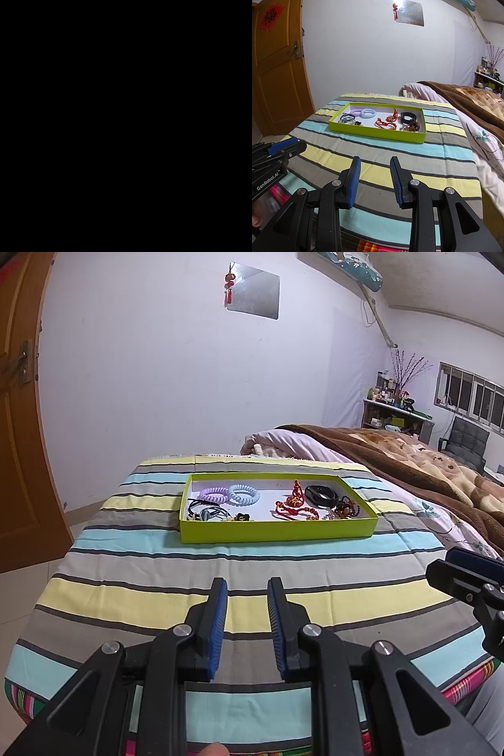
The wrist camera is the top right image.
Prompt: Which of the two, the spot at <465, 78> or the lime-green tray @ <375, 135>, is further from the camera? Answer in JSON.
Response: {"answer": "spot at <465, 78>"}

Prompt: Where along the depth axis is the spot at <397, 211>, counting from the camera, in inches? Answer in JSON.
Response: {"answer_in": 6.2}

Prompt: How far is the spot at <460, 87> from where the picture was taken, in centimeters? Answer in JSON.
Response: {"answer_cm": 80.8}

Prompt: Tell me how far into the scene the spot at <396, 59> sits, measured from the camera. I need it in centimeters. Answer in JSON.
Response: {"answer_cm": 129.5}

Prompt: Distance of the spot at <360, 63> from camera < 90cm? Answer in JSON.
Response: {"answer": false}

